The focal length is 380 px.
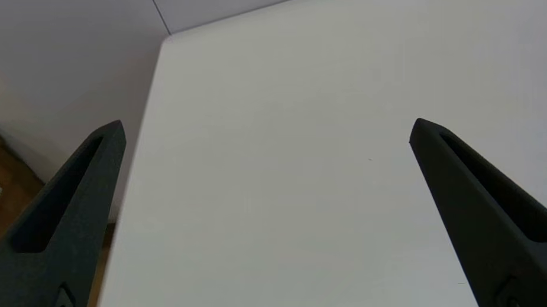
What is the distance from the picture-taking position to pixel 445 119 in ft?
1.492

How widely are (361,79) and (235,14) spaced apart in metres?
0.330

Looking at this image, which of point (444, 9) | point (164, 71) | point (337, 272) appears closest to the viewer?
point (337, 272)

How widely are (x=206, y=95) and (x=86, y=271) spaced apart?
1.711 feet

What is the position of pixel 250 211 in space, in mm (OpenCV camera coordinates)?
(-27, 65, 431)

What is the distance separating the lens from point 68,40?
2.471 feet

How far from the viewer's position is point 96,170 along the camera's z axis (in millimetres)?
94

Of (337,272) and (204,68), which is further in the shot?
(204,68)

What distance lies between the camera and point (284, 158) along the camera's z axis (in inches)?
18.55

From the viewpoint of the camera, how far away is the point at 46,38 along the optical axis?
0.745 meters

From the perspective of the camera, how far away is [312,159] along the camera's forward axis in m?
0.460

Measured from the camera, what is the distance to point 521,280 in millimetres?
79

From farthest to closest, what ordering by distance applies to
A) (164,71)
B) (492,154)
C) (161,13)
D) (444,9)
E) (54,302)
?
(161,13), (164,71), (444,9), (492,154), (54,302)

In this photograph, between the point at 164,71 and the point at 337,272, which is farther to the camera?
the point at 164,71

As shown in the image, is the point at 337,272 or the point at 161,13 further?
the point at 161,13

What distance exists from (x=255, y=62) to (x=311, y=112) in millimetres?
162

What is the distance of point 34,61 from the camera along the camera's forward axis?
785mm

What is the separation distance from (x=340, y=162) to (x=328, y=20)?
0.309 metres

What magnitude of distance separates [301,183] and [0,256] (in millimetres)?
381

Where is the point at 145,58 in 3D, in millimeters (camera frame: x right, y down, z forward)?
(-276, -205, 798)

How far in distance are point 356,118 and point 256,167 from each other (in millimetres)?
140

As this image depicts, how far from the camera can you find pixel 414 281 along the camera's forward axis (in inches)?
13.58

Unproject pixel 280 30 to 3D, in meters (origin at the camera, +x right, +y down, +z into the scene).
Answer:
(0.010, -0.214, 0.665)
